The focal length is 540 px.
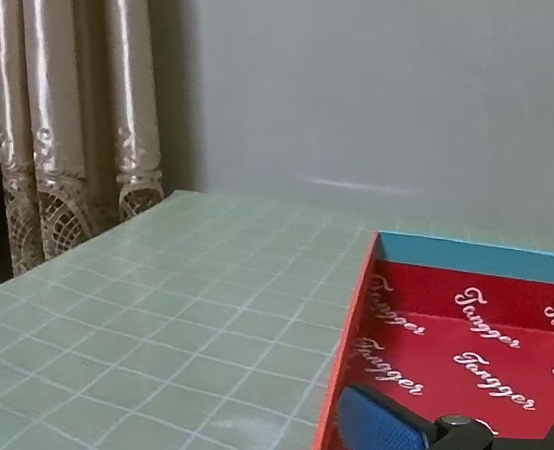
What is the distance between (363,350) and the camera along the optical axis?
33.4 centimetres

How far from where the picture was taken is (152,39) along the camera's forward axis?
2.361 ft

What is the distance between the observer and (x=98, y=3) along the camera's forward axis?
64.5 cm

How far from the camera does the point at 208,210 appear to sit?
0.615 meters

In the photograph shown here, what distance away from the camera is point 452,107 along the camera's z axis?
596mm

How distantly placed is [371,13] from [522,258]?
37.2 centimetres

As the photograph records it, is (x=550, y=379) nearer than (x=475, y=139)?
Yes

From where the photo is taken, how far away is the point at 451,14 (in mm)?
567

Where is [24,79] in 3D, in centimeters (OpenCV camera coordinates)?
(-31.3, -19.0, 61.6)

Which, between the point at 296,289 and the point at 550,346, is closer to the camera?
the point at 550,346

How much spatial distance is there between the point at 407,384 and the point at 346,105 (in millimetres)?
419

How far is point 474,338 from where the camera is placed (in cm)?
34.9

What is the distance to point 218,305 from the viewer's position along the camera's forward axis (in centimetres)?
39.1

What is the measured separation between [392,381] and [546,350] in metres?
0.125

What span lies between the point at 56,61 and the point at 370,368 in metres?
0.525

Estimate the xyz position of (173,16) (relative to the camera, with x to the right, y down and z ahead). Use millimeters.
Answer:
(-132, -289, 700)

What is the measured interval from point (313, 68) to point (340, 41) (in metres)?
0.049

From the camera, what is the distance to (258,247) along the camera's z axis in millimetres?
506

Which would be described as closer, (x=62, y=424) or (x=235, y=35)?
(x=62, y=424)

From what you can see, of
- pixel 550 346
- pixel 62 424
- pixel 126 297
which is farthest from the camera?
pixel 126 297

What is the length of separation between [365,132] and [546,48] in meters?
0.248

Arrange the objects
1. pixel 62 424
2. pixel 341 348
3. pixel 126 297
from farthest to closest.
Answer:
1. pixel 126 297
2. pixel 62 424
3. pixel 341 348

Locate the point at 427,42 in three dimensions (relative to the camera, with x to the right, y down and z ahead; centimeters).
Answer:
(18.1, -21.0, 58.8)
